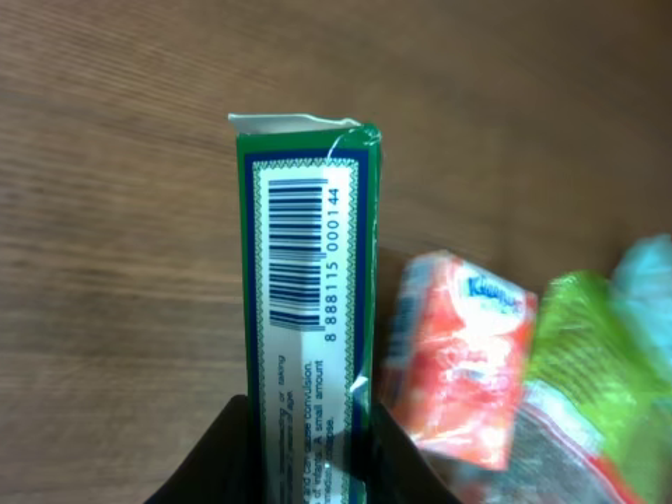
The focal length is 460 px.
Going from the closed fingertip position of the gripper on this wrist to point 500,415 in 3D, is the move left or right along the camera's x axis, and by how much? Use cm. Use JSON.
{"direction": "right", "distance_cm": 6.9}

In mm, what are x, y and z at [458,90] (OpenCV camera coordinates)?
(60, -79, 226)

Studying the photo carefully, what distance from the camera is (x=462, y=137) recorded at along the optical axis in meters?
0.22

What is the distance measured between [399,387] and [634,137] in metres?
0.26

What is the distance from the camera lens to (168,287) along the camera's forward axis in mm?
146

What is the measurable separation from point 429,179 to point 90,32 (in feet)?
0.48

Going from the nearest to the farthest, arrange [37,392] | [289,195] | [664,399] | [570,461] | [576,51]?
[289,195] → [37,392] → [570,461] → [664,399] → [576,51]

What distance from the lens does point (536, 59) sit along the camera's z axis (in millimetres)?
262

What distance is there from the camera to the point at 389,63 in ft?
0.67

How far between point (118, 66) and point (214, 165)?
0.145 ft

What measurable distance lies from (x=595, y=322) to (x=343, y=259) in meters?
0.19

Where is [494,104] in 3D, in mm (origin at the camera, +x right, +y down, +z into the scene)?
(81, -76, 239)

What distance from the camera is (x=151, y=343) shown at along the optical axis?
14.2 centimetres

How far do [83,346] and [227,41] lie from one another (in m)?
0.12

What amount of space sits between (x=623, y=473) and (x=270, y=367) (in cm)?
22.5

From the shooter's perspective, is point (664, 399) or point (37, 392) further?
point (664, 399)

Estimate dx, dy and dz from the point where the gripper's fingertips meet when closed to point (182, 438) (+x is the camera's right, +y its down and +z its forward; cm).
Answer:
(-4.4, 2.6, 5.0)

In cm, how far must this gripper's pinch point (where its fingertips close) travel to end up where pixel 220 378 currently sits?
6.7

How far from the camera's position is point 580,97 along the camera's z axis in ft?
0.92

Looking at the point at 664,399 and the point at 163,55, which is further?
the point at 664,399

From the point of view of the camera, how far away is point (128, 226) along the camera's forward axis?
14.1 centimetres

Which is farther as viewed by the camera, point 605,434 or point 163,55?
point 605,434

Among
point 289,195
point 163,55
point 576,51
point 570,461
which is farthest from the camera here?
point 576,51

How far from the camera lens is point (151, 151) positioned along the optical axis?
14.7 cm

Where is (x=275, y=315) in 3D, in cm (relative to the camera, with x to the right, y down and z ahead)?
(-1.0, 1.0, 7.1)

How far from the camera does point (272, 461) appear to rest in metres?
0.08

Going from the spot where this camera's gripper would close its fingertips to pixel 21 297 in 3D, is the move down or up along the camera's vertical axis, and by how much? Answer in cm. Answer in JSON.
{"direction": "up", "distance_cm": 2.1}
